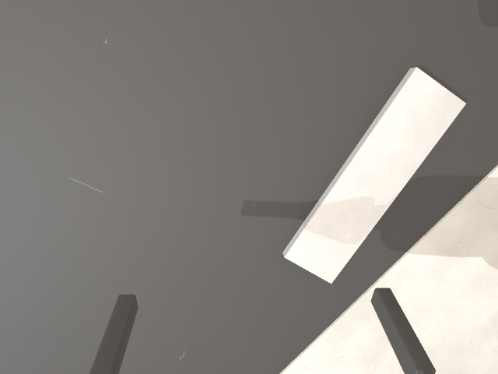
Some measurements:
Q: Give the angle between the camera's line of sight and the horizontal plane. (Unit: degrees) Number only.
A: 75
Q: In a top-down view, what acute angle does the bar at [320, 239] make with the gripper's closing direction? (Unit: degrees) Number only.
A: 59
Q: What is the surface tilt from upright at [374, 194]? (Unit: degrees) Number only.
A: 90
